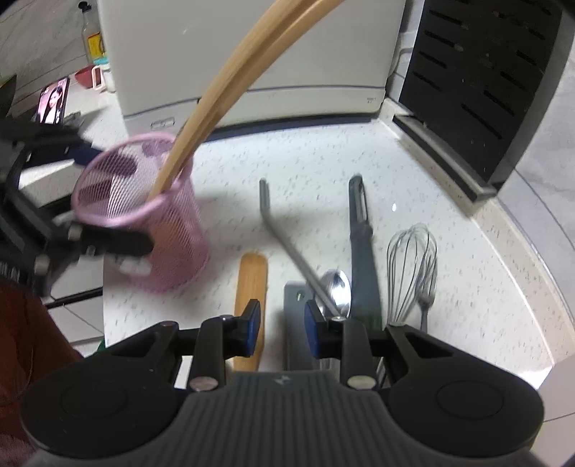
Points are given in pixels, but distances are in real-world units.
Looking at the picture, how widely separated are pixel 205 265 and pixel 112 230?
0.349 feet

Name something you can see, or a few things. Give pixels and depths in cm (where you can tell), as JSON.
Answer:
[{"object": "wooden spatula", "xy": [252, 287], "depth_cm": 20.9}, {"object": "dark peeler", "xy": [361, 230], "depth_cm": 23.3}, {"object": "spoon", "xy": [338, 291], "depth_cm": 21.4}, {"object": "wire whisk", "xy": [413, 269]}, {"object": "thin metal rod-like utensil", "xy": [288, 244], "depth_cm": 23.8}]

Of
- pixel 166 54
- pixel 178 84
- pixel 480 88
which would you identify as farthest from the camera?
pixel 178 84

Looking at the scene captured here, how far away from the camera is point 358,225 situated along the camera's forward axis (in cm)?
23.9

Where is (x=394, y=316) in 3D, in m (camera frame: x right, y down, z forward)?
(0.092, 0.062, 0.202)

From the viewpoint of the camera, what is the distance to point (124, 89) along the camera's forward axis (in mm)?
226

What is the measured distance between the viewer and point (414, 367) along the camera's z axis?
0.06 meters

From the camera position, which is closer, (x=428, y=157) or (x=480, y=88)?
(x=480, y=88)

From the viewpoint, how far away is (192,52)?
224mm

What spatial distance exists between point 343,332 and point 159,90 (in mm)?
303

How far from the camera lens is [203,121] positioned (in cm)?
11.5

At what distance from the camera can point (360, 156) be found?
0.33 m

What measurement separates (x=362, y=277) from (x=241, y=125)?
0.26 m

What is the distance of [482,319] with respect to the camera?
0.20 m

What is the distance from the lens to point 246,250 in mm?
233

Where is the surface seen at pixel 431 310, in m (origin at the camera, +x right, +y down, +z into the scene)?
(0.129, 0.060, 0.204)

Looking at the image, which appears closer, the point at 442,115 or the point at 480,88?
the point at 480,88

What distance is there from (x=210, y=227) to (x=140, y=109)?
0.569 feet
